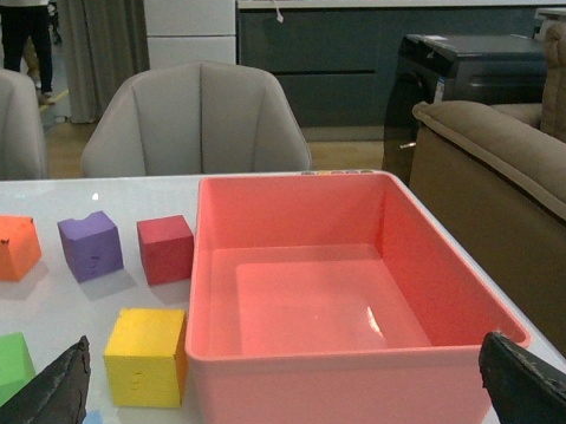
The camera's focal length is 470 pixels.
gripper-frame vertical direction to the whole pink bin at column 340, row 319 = down
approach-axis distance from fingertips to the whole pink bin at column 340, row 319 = 32.3 centimeters
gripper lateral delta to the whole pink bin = 11.3 centimeters to the right
